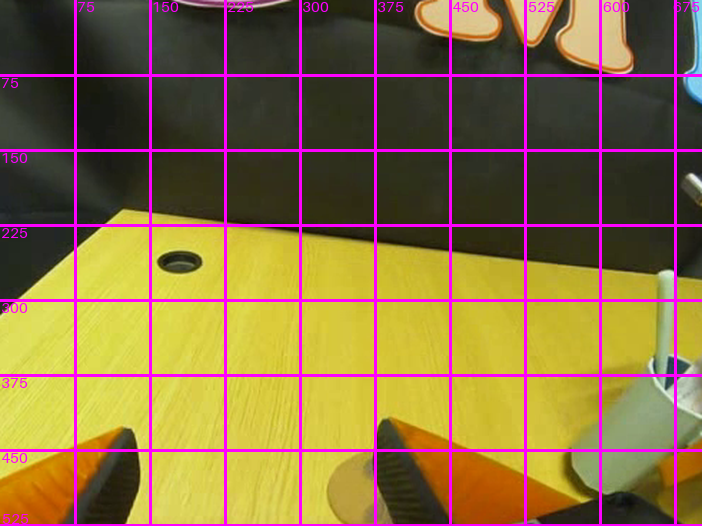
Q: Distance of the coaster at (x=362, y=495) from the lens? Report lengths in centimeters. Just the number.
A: 27.0
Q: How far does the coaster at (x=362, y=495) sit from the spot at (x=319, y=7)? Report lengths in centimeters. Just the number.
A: 55.2
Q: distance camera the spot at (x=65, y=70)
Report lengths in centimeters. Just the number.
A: 45.8
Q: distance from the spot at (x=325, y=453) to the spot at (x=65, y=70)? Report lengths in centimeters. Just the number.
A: 58.2
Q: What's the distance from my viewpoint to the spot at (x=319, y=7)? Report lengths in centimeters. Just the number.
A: 46.4
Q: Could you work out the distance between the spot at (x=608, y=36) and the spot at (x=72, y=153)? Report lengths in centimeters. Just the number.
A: 77.9
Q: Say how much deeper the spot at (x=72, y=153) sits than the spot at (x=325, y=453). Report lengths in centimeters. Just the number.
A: 22.1
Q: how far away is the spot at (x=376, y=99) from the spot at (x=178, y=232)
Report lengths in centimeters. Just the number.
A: 33.0
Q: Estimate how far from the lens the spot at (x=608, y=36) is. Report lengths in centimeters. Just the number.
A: 49.4
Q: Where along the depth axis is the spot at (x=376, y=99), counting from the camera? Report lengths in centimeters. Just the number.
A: 54.0
